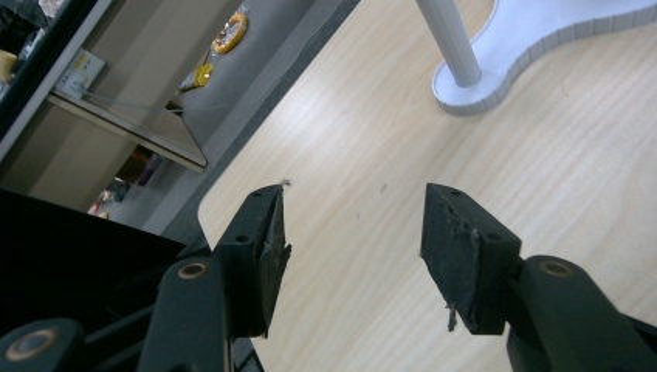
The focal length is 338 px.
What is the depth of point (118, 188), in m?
2.427
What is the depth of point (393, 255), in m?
0.273
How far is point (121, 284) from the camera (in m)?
1.286
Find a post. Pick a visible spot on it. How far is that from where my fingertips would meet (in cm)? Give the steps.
Where the fingertips would meet: pixel (357, 208), depth ≈ 11.4 cm
Post: pixel (451, 37), depth ≈ 23.4 cm
Forward = object depth − fingertip depth = 23.4 − 11.4 = 12.0 cm
Right of the fingertips ≈ 7.7 cm
Down from the fingertips ≈ -11.2 cm
Straight-line distance = √(forward² + right² + down²) = √(12.0² + 7.7² + (-11.2)²) = 18.1 cm
